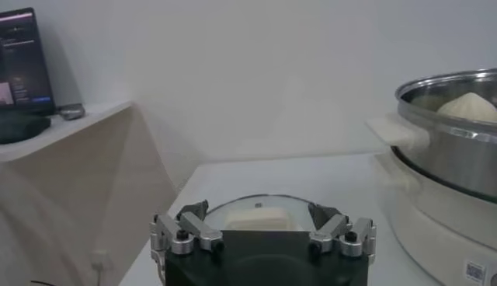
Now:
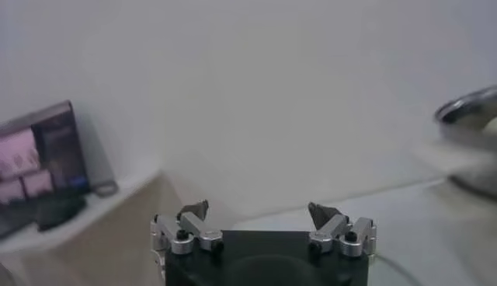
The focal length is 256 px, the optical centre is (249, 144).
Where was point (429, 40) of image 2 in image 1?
[419, 15]
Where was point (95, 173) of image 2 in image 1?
[61, 94]
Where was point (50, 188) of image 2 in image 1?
[9, 101]
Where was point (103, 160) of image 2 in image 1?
[71, 81]
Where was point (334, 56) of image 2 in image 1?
[324, 13]
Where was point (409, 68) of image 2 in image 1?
[393, 40]
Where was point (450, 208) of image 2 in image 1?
[385, 174]
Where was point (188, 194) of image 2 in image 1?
[158, 130]
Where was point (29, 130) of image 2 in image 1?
out of view
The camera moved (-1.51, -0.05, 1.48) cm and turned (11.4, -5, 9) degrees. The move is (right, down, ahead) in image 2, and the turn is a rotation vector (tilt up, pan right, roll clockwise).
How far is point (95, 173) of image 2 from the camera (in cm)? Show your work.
Same point in image 1: (61, 94)
Lens distortion: small
Corrected for the turn = (61, 94) rotated by (-11.4, 5, -9) degrees = (93, 173)
Parallax in x = 93 - 95 = -2 px, too small to triangulate
Depth by eye ~ 80.0 cm
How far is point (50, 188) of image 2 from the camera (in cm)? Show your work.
Same point in image 1: (9, 101)
Lens distortion: small
Corrected for the turn = (9, 101) rotated by (-11.4, 5, -9) degrees = (48, 187)
Parallax in x = 48 - 50 = -2 px, too small to triangulate
Depth by eye ~ 76.4 cm
